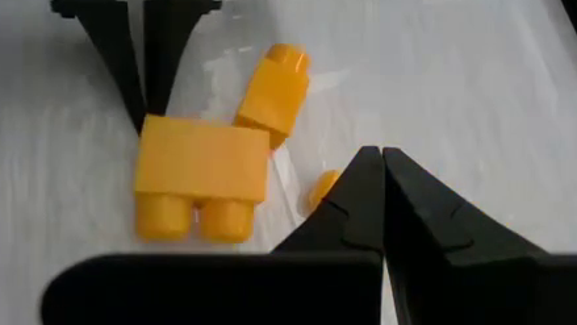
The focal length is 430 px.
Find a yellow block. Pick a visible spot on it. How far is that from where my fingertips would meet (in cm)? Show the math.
Where the fingertips would meet: at (375, 173), depth ≈ 10.9 cm
Yellow block: at (272, 103), depth ≈ 23.5 cm
Ahead = object depth − fingertip depth = 23.5 − 10.9 = 12.6 cm
Right of the fingertips ≈ -4.4 cm
Down from the fingertips ≈ -1.7 cm
Straight-line distance = √(ahead² + right² + down²) = √(12.6² + (-4.4)² + (-1.7)²) = 13.5 cm
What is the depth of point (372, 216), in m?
0.069
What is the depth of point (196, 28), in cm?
27.1
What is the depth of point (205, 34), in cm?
27.1
